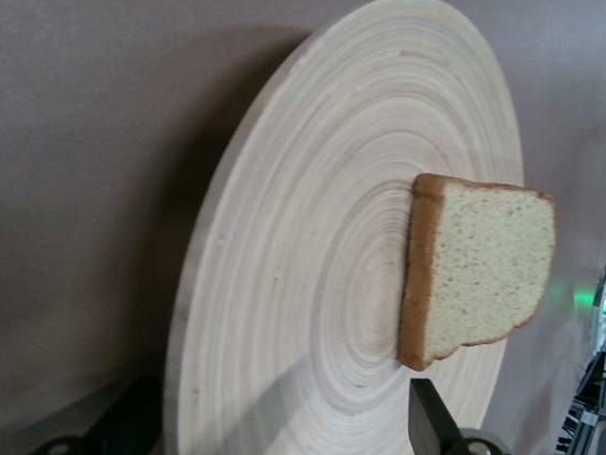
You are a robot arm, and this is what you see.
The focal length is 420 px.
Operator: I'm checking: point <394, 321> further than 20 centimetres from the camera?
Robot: yep
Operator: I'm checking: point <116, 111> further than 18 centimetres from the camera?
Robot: nope
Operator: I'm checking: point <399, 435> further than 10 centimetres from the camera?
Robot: yep
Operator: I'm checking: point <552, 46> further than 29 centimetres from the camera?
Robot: yep
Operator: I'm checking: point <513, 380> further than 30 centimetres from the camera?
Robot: yep
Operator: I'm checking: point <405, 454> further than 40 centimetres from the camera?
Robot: nope
